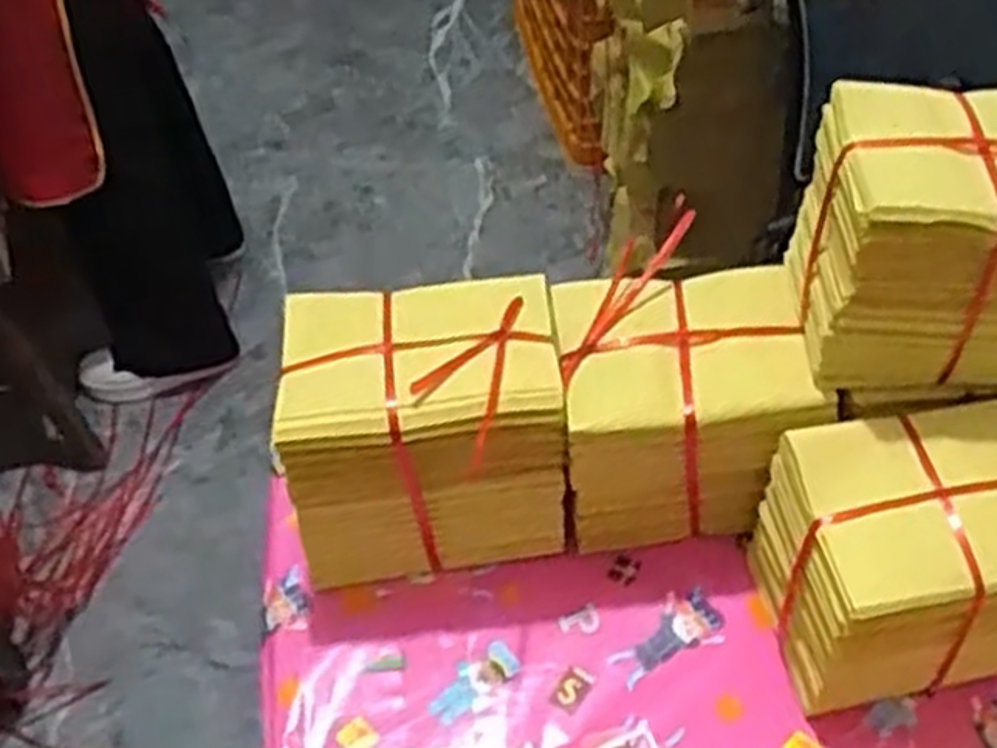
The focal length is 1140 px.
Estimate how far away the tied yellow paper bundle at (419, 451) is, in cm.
71.9
